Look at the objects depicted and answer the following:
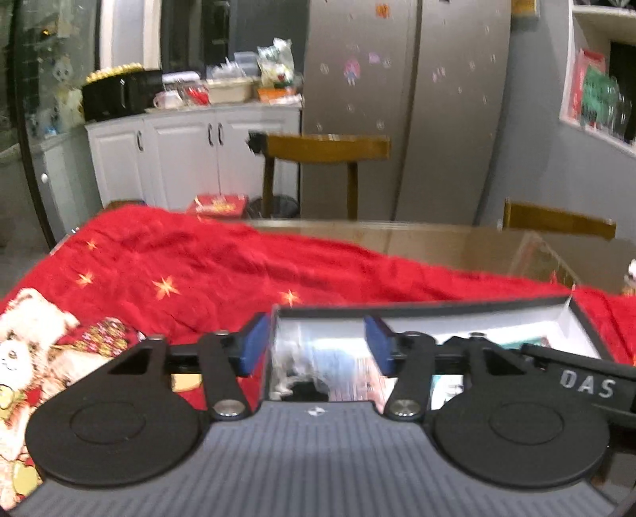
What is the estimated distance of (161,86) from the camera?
150.9 centimetres

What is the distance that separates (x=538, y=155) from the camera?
0.977 metres

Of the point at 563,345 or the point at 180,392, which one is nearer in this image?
the point at 180,392

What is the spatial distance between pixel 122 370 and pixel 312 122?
120.4 cm

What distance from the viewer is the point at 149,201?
1.650 metres

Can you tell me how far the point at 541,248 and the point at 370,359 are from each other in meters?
0.424

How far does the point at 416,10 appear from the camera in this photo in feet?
2.822

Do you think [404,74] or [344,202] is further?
[344,202]

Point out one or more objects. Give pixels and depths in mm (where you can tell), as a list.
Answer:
- glass-topped table (457,247)
- red cloth (207,263): 315 mm
- grey fridge (406,100): 1086 mm

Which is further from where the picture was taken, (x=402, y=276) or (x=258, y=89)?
(x=258, y=89)

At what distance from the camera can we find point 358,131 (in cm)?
116.2

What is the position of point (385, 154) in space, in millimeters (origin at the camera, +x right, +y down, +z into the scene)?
(212, -297, 883)

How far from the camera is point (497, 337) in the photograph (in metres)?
0.235

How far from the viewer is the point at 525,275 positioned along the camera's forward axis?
35.8 centimetres

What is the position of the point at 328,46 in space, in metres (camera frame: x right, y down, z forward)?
(0.042, -0.783, 0.959)

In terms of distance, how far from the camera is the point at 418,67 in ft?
3.288

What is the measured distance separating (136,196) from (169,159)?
37.4 cm

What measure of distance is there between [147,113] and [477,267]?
1731 millimetres
